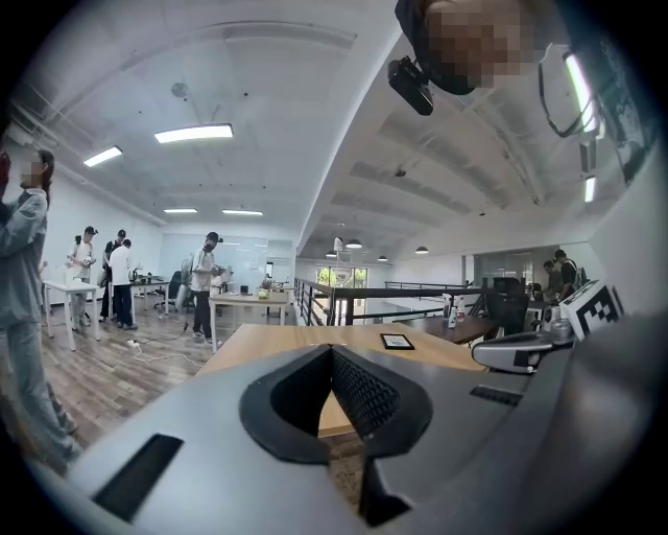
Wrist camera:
Depth comparison between the spot at (452,224) and the spot at (429,166): which is farther?
a. the spot at (452,224) b. the spot at (429,166)

a

Compute the depth of the spot at (446,254) in camera coordinates.
a. 3.62 m b. 10.85 m c. 5.21 m d. 7.52 m

c

I'd like to know the distance between the spot at (207,336) and the spot at (429,166).
a. 5.25 m b. 3.35 m c. 8.23 m

a

In this picture, how far from the camera is the spot at (263,313)?
a. 4.11 m b. 2.49 m

a

